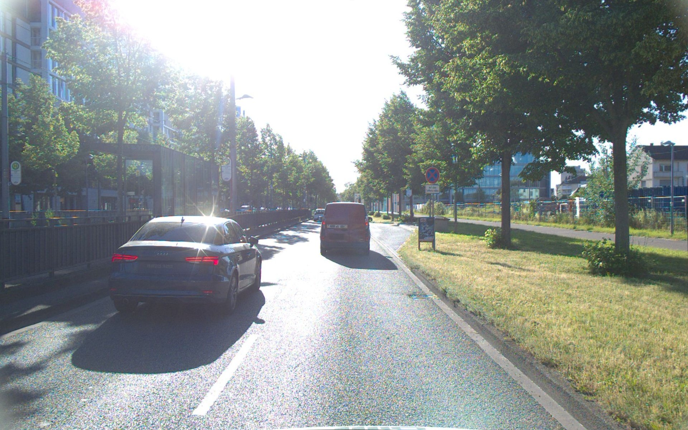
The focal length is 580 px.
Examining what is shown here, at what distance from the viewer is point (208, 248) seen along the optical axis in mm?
7747

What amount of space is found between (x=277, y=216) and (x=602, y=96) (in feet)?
104

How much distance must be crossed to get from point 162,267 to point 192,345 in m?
1.19

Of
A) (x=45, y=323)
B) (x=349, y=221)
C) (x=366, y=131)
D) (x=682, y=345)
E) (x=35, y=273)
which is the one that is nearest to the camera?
(x=682, y=345)

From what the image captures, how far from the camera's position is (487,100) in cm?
1539

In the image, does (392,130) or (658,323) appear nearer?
(658,323)

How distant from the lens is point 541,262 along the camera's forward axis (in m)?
16.4

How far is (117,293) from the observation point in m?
7.19

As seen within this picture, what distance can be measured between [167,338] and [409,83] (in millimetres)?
20283

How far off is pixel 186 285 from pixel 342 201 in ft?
40.7

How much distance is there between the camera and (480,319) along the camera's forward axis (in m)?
7.95

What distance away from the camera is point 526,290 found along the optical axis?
9.74 meters

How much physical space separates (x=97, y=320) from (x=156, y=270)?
1449 mm

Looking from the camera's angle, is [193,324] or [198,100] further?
[198,100]

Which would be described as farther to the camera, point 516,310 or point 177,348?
point 516,310

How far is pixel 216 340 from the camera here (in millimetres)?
6859

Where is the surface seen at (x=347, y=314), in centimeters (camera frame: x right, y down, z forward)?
(-3, 147, 872)

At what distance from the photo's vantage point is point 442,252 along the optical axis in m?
19.1

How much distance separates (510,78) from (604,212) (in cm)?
2517

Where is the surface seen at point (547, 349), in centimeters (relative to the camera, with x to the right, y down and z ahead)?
(197, 132, 578)

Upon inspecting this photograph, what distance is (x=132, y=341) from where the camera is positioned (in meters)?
6.80

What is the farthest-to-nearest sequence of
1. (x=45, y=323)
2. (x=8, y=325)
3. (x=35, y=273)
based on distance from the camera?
(x=35, y=273) → (x=45, y=323) → (x=8, y=325)

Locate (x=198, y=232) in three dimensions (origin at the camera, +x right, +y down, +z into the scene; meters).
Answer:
(-2.09, 0.27, 8.01)
